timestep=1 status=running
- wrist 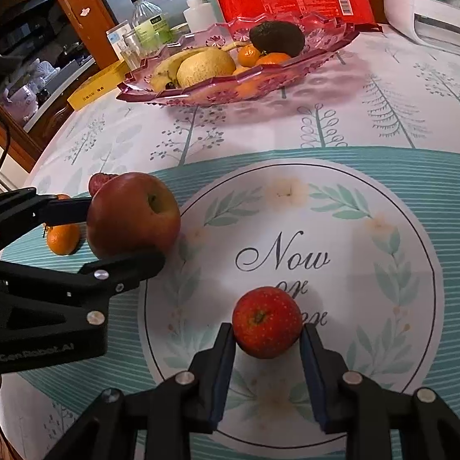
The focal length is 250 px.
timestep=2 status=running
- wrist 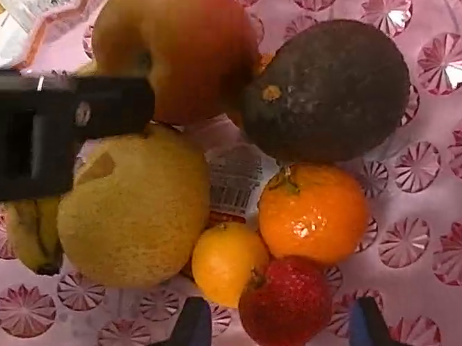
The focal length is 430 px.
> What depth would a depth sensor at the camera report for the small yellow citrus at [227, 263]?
~16.3 centimetres.
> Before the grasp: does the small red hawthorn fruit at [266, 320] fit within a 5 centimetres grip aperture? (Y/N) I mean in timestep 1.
Y.
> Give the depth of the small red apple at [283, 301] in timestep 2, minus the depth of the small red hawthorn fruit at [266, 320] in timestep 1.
4.0 centimetres.
